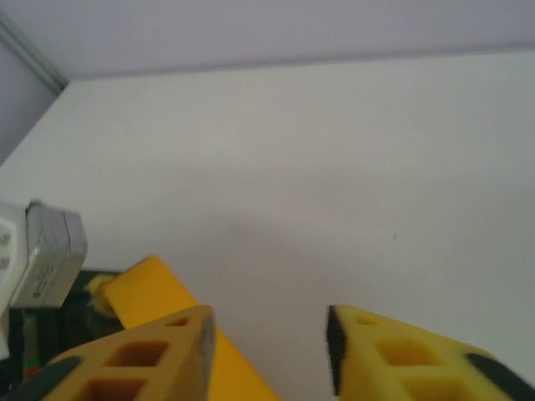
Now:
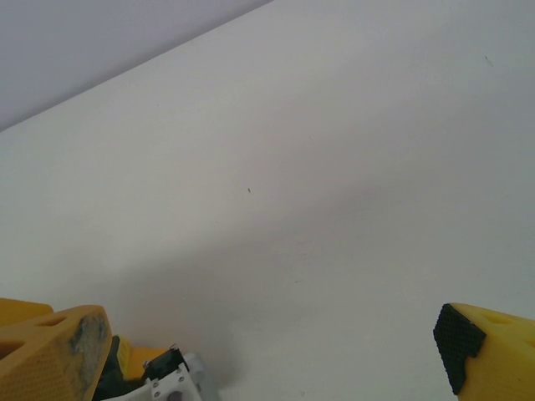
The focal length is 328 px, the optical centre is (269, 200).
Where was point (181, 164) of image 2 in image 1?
[329, 184]
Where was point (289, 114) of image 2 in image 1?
[458, 182]
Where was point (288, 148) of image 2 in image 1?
[449, 216]
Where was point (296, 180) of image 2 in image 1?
[449, 252]
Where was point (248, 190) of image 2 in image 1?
[394, 240]
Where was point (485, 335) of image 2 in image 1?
on the gripper
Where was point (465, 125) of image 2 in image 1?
out of view
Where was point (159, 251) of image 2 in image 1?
[285, 258]
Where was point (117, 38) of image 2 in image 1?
[301, 37]
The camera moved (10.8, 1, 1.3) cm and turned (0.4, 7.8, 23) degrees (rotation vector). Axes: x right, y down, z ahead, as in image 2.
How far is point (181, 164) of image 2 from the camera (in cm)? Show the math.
Match in image 1: (329, 184)
Lens distortion: small
Corrected for the turn = (329, 184) rotated by (-0.4, -7.8, -23) degrees = (274, 173)
Disparity in x = 274 − 181 = 93 px
Pixels from centre = 274 − 269 = 5 px
Depth = (focal length × move right − pixels from centre × move ahead) ÷ disparity = (328 × 10.8 − 5 × 1.3) ÷ 93 = (3542.4 − 6.5) ÷ 93 = 3535.9 ÷ 93 = 38.0 cm
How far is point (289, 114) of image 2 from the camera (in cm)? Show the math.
Match in image 1: (458, 182)
Lens distortion: small
Corrected for the turn = (458, 182) rotated by (-0.4, -7.8, -23) degrees = (384, 126)
Disparity in x = 384 − 289 = 95 px
Pixels from centre = 384 − 269 = 115 px
Depth = (focal length × move right − pixels from centre × move ahead) ÷ disparity = (328 × 10.8 − 115 × 1.3) ÷ 95 = (3542.4 − 149.5) ÷ 95 = 3392.9 ÷ 95 = 35.7 cm
